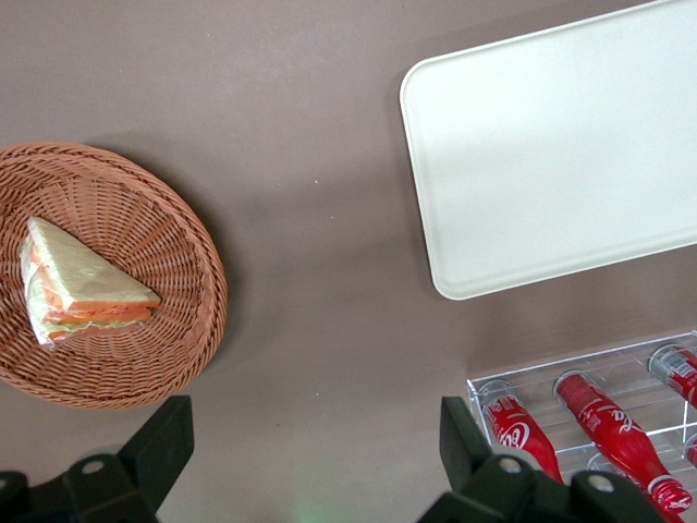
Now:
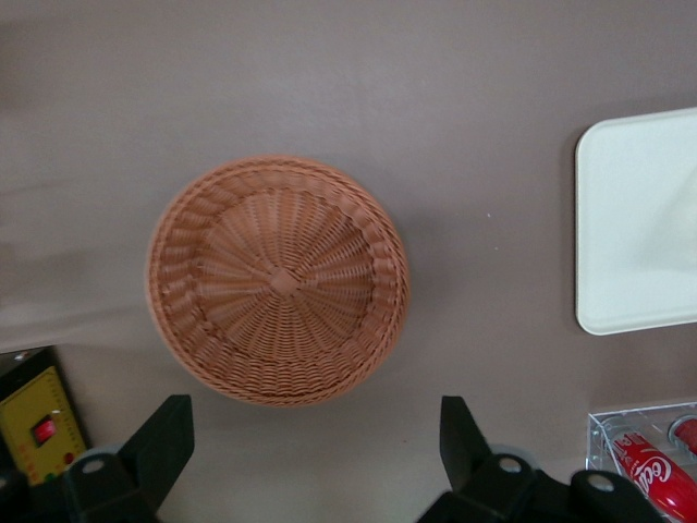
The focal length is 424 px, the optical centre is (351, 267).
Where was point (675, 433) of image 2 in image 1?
[557, 390]
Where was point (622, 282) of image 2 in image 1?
[479, 240]
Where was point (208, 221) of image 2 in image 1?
[2, 222]
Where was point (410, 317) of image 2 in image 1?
[253, 300]
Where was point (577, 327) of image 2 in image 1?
[437, 293]
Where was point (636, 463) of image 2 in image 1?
[501, 430]
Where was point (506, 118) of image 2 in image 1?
[313, 67]
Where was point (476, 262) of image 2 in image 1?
[312, 234]
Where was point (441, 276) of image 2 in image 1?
[277, 253]
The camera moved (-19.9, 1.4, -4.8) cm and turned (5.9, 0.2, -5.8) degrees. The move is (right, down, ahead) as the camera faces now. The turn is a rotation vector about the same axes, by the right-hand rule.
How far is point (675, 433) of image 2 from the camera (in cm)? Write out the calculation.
In image 1: (557, 390)
Lens distortion: small
Without the rotation = (557, 390) rotated by (-5.9, -0.2, 5.8) degrees = (547, 460)
Shift in x = 547 − 675 = -128 px
Pixels from centre = 547 − 351 = 196 px
Depth = (focal length × move right − pixels from centre × move ahead) ÷ shift = (424 × (-19.9) − 196 × (-4.8)) ÷ (-128) = (-8437.6 − (-940.8)) ÷ (-128) = -7496.8 ÷ (-128) = 58.6 cm
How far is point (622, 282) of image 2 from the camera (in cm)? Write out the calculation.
In image 1: (479, 240)
Lens distortion: small
Without the rotation = (479, 240) rotated by (-5.9, -0.2, 5.8) degrees = (477, 297)
Shift in x = 477 − 622 = -145 px
Pixels from centre = 477 − 351 = 126 px
Depth = (focal length × move right − pixels from centre × move ahead) ÷ shift = (424 × (-19.9) − 126 × (-4.8)) ÷ (-145) = (-8437.6 − (-604.8)) ÷ (-145) = -7832.8 ÷ (-145) = 54.0 cm
